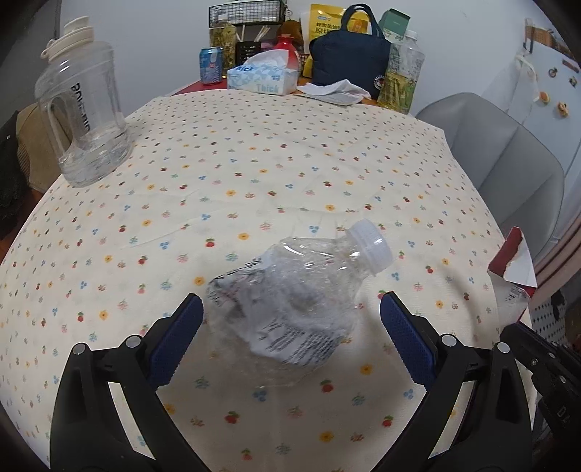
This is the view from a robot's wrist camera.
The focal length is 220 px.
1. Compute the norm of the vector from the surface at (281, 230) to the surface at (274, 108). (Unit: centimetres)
28.1
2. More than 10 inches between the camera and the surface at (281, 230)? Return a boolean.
False
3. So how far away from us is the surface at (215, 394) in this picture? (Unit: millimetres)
94
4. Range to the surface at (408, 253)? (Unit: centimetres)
16.9
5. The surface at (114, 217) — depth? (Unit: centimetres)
16.6
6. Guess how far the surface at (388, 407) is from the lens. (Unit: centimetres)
9.2
